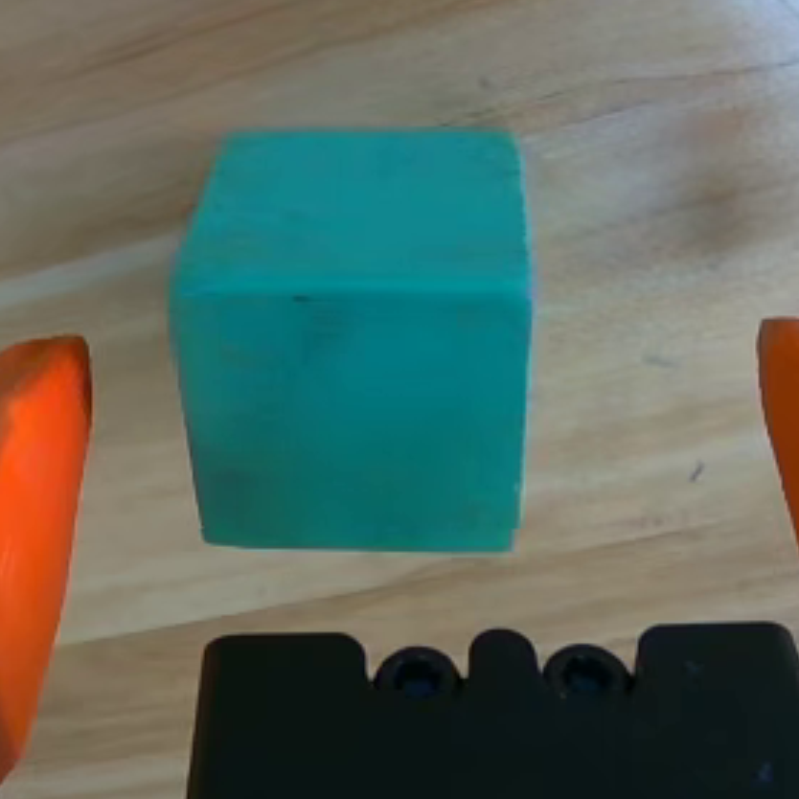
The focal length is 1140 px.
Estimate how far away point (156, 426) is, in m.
0.188
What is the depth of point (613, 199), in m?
0.160
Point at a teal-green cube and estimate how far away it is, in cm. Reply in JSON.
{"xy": [349, 300], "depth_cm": 12.3}
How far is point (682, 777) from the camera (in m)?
0.067
